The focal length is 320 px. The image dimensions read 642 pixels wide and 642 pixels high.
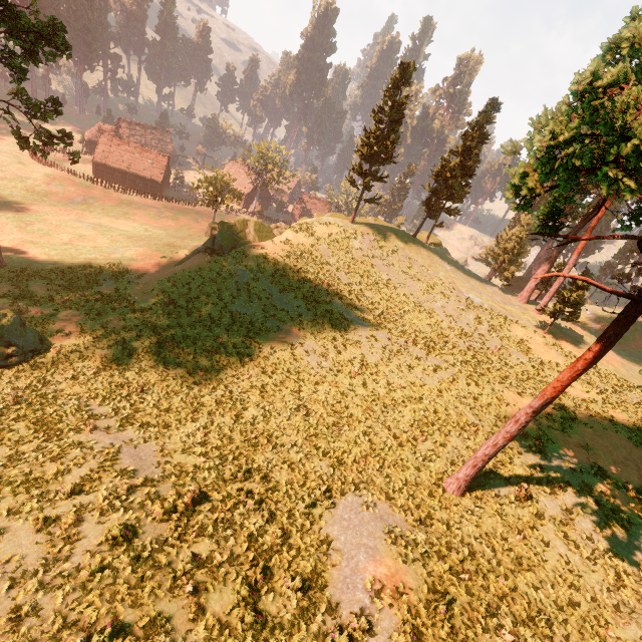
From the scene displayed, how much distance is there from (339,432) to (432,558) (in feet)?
22.0

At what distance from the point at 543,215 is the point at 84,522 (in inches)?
702

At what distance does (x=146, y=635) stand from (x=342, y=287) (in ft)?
89.5

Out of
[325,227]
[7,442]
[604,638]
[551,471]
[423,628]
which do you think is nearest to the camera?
[423,628]

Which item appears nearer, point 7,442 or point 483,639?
point 483,639

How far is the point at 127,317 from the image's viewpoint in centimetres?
2331

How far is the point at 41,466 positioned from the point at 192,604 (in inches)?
316

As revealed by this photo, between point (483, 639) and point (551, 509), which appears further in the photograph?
point (551, 509)

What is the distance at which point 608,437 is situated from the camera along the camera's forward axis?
19.2 m

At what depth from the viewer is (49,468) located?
11805mm

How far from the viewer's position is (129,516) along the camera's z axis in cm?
1033

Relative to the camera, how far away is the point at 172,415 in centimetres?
1616

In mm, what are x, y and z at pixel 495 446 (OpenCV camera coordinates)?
(6824, 4936, 12586)

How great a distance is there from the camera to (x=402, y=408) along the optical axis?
1809cm

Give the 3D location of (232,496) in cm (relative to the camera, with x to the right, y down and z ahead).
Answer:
(-339, 668, 1224)

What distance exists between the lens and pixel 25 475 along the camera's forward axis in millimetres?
11211

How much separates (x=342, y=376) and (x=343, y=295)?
11.7 metres

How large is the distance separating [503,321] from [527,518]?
2391cm

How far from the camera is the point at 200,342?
21922 mm

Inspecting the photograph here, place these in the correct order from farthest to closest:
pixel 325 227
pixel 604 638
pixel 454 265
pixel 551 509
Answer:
pixel 454 265
pixel 325 227
pixel 551 509
pixel 604 638

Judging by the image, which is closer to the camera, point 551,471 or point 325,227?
point 551,471

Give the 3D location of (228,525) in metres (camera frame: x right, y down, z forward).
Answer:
(-3.16, 6.95, 10.92)

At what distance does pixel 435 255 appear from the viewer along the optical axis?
1667 inches
